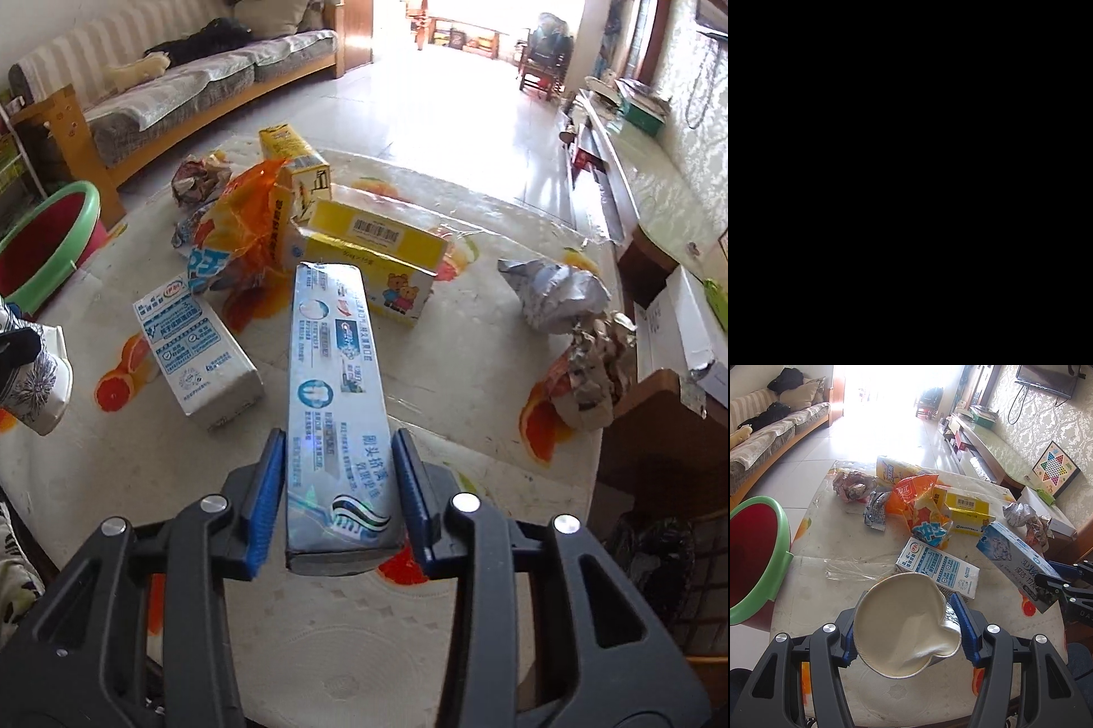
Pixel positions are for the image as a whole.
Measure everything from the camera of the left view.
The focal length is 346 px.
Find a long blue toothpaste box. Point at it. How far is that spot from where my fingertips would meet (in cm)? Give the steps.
Where the fingertips would meet: at (342, 446), depth ≈ 12.9 cm
Long blue toothpaste box: at (331, 358), depth ≈ 13.3 cm
Ahead = object depth - fingertip depth = 13.3 - 12.9 = 0.4 cm
Right of the fingertips ≈ -0.4 cm
Down from the fingertips ≈ -3.3 cm
Straight-line distance = √(ahead² + right² + down²) = √(0.4² + (-0.4)² + (-3.3)²) = 3.3 cm
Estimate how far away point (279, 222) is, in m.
0.256
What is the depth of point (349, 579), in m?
0.170
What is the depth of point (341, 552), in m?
0.085
